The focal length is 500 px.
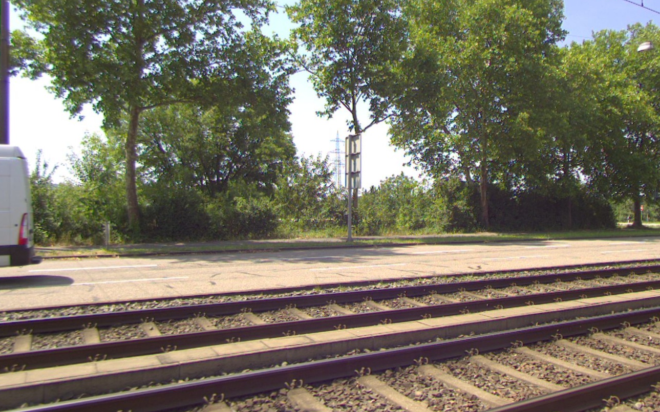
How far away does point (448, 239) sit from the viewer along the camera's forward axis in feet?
76.6

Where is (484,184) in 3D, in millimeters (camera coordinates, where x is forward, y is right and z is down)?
(37417, 11568, -1544)

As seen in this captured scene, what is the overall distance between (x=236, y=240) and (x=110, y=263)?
877 cm

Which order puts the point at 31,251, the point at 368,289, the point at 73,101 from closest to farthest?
the point at 368,289 → the point at 31,251 → the point at 73,101

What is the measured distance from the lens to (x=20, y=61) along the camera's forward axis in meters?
21.3

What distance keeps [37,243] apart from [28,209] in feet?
2.51

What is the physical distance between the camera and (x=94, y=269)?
12.1m

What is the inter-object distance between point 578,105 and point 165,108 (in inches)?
1525

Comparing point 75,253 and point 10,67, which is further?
point 10,67

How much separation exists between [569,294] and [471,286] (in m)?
1.64

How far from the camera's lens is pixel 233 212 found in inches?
1005

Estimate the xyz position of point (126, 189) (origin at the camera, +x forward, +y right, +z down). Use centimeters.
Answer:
(2725, -1080, -86)

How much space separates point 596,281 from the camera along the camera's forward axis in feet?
32.8

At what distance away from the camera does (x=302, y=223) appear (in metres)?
28.7

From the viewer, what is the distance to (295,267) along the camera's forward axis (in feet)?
39.7

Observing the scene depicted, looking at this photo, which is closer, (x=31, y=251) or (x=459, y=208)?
(x=31, y=251)

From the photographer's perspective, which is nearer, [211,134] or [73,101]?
[73,101]

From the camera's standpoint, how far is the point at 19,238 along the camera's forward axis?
34.7 ft

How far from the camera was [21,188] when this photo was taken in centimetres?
1041

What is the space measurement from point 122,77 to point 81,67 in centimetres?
279

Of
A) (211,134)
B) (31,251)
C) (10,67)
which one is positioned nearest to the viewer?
(31,251)

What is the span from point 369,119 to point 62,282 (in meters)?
21.4

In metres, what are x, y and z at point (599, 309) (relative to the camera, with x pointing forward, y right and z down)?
(7.21, 3.93, 1.45)
